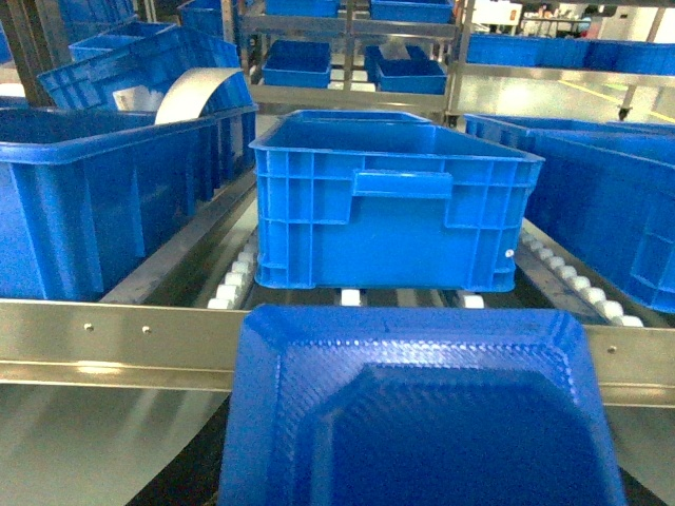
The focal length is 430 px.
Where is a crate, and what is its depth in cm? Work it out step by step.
Location: (391, 207)
Opposite edges: (258, 199), (526, 203)
Size in pixels = sqrt((526 - 258)^2 + (203 - 199)^2) = 268 px
Real size: about 29.3 cm
Depth = focal length * real size / size in pixels = 430 * 29.3 / 268 = 47.0 cm
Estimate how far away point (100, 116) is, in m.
0.773
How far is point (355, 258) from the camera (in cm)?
48.4
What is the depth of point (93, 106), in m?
0.817
